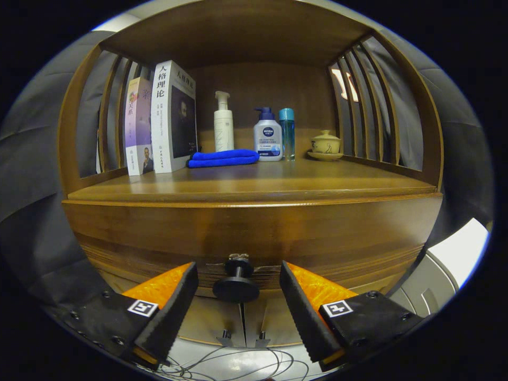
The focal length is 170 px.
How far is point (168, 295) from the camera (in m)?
0.084
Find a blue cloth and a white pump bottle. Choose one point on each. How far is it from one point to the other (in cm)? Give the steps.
Blue cloth: pixel (235, 156), depth ≈ 31.8 cm
White pump bottle: pixel (224, 128), depth ≈ 34.9 cm
Difference in the image plane ≈ 8.8 cm
Depth difference = 34.9 - 31.8 = 3.1 cm
Total distance = √(difference in the image plane² + depth difference²) = √(8.8² + 3.1²) = 9.3 cm
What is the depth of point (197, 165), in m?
0.306
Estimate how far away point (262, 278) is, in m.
0.149
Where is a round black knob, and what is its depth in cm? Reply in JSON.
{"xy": [235, 289], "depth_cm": 11.4}
